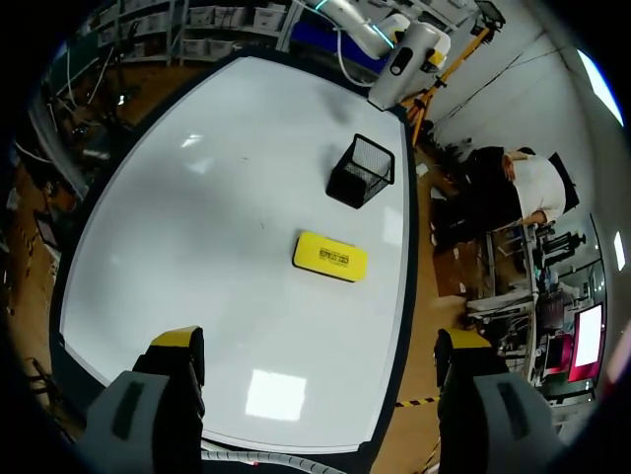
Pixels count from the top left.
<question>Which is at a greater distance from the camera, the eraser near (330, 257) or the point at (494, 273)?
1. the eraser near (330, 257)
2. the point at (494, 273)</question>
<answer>2</answer>
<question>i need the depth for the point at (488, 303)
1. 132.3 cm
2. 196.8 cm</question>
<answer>1</answer>
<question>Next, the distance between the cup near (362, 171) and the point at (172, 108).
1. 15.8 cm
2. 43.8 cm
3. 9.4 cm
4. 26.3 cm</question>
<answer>2</answer>
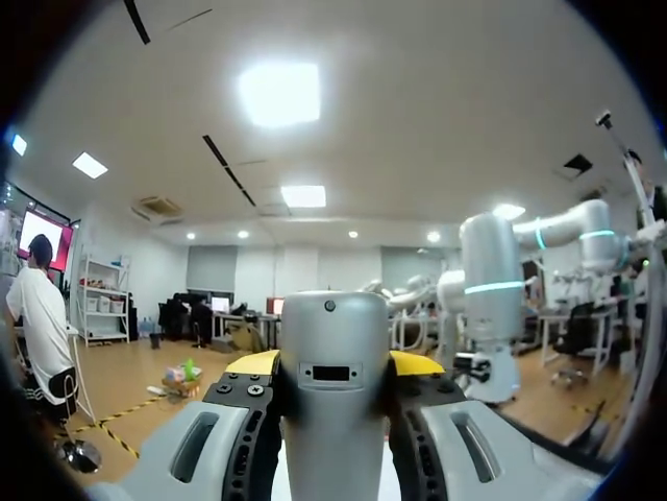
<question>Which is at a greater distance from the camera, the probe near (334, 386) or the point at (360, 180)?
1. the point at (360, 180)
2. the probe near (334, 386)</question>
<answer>1</answer>
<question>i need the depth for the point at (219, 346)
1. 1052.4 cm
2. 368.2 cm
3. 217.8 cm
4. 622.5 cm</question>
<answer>2</answer>
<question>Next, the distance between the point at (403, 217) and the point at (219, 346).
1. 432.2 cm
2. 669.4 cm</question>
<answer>1</answer>
